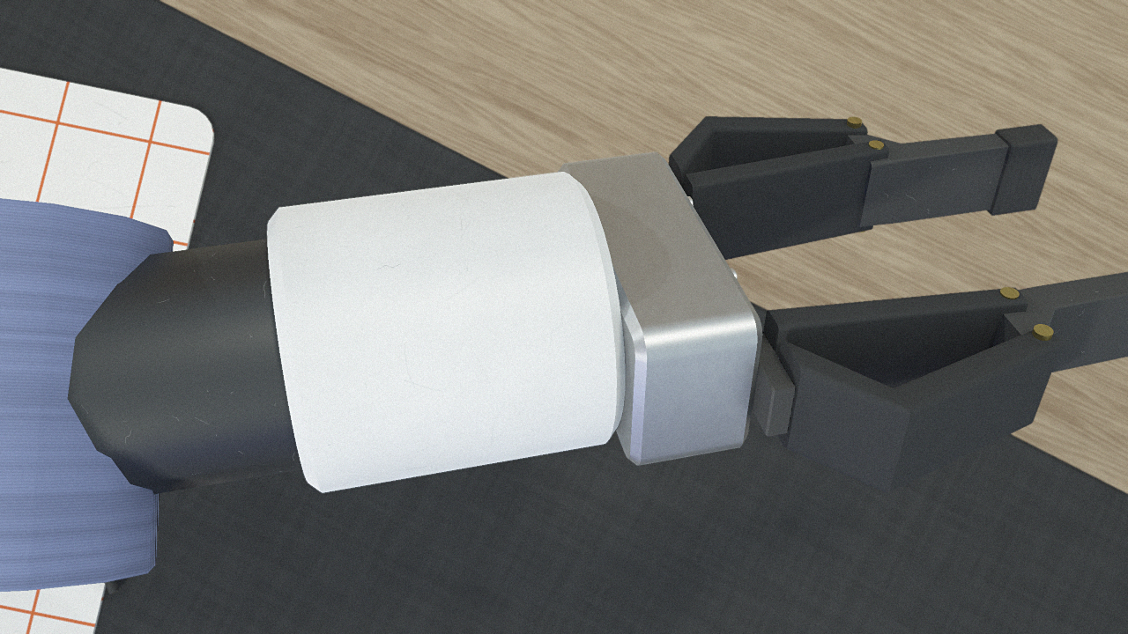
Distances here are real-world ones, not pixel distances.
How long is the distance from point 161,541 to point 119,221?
278mm

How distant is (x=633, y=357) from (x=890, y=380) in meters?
0.073

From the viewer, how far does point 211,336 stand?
0.817 feet

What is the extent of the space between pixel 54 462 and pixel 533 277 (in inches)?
4.44

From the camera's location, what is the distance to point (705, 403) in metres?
0.265

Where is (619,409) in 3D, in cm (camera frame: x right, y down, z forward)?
(1.4, 2.3, 27.1)

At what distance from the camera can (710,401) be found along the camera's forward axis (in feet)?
0.871

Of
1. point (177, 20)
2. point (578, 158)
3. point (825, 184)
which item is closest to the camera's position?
point (825, 184)

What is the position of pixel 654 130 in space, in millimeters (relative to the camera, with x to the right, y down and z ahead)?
(111, -228, 1349)

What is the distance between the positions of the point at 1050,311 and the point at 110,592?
1.314 feet

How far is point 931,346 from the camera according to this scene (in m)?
0.276

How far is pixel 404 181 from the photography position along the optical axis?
0.512 meters

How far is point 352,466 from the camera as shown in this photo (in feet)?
0.854

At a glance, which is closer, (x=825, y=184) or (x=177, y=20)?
(x=825, y=184)

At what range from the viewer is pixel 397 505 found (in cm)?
49.6

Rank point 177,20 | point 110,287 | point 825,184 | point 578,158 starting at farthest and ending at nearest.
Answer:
1. point 578,158
2. point 177,20
3. point 825,184
4. point 110,287

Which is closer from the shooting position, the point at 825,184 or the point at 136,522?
the point at 136,522

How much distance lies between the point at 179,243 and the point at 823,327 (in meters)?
0.338

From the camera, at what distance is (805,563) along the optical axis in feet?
1.637

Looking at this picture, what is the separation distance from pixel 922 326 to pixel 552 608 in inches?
10.77

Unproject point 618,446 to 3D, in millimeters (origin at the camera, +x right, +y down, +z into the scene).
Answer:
(25, 59, 502)

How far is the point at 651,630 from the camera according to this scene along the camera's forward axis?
0.494 metres

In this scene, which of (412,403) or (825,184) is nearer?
(412,403)
